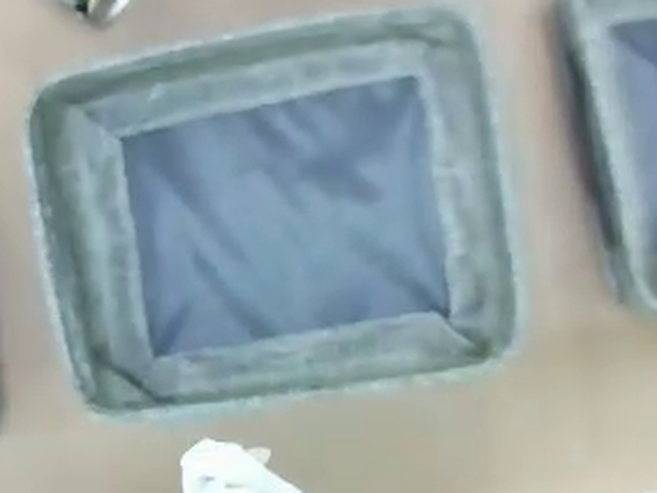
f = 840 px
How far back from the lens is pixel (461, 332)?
55.2 centimeters
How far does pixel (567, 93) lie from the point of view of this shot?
55.8 centimeters
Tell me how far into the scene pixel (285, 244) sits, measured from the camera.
56.6 centimeters
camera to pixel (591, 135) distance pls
51.7 centimeters
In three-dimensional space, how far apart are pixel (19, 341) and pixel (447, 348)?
30.6 centimeters
